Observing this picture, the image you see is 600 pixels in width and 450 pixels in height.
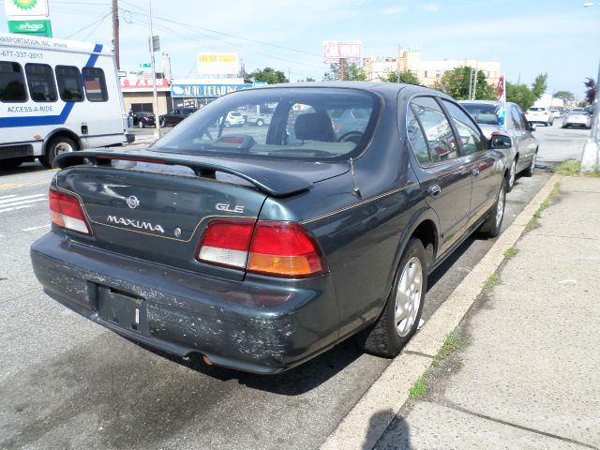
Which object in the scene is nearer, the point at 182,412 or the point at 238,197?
the point at 238,197

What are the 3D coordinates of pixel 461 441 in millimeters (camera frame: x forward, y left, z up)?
(2453, -748, -999)

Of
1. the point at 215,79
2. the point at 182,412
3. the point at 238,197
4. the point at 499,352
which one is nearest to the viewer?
the point at 238,197

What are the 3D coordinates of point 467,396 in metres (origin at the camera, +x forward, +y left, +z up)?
(2.80, -0.88, -0.90)

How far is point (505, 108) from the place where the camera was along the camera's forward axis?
9.32m

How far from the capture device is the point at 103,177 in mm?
2748

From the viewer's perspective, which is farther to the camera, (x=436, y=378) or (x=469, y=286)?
(x=469, y=286)

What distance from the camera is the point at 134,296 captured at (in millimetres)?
2574

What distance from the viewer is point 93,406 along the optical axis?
9.21 ft

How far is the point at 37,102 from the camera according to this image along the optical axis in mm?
12133

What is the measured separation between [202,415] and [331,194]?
131cm

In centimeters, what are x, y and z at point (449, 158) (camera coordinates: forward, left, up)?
(399, -113, 50)

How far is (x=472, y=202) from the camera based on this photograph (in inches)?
179

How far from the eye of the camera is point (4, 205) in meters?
8.09

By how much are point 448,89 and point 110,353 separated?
2795 inches

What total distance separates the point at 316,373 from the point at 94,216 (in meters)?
1.55

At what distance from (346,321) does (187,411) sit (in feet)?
3.20

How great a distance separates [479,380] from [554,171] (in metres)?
10.5

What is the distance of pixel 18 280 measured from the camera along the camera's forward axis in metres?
4.74

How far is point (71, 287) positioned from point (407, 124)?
7.16 feet

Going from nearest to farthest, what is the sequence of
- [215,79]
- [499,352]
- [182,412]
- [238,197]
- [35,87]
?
[238,197] → [182,412] → [499,352] → [35,87] → [215,79]

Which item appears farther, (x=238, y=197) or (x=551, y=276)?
(x=551, y=276)

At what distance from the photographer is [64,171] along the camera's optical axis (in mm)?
3033
